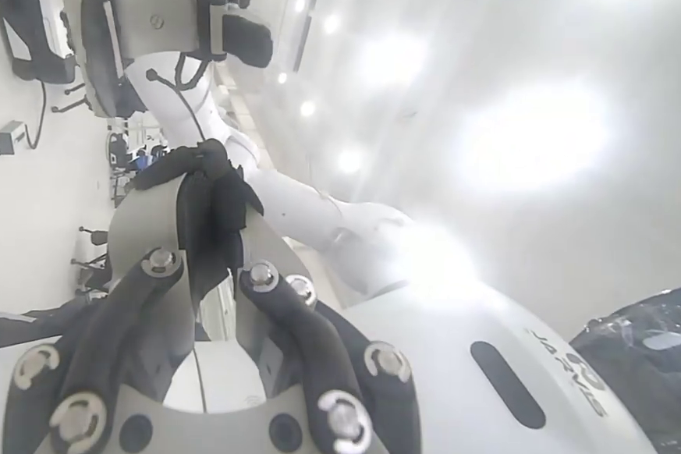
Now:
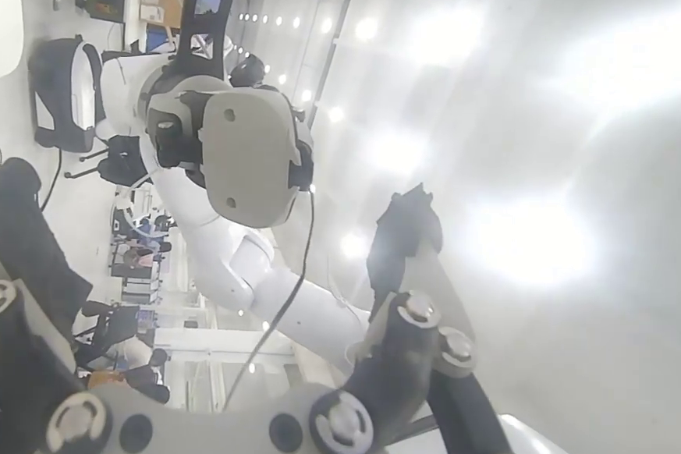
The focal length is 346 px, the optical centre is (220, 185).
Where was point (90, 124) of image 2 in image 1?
[68, 51]
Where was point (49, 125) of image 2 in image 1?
[25, 56]
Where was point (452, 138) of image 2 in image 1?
[452, 41]
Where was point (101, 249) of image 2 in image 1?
[101, 183]
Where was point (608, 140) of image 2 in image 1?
[613, 30]
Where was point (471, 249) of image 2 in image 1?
[463, 155]
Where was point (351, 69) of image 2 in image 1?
out of view
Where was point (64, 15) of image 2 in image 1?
out of view
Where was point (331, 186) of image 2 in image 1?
[327, 102]
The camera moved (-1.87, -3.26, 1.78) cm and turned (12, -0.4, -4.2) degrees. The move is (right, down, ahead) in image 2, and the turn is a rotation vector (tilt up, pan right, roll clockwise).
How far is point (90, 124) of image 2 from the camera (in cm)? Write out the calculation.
In image 1: (68, 51)
Lens distortion: small
Corrected for the turn = (68, 51) rotated by (-12, 0.4, 4.2) degrees = (87, 120)
Parallax in y = 120 - 124 = -4 px, too small to triangulate
Depth by eye ~ 238.5 cm
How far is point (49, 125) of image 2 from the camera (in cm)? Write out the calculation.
In image 1: (25, 56)
Lens distortion: small
Corrected for the turn = (25, 56) rotated by (-12, 0.4, 4.2) degrees = (46, 121)
Parallax in y = 121 - 125 = -4 px, too small to triangulate
Depth by eye ~ 226.6 cm
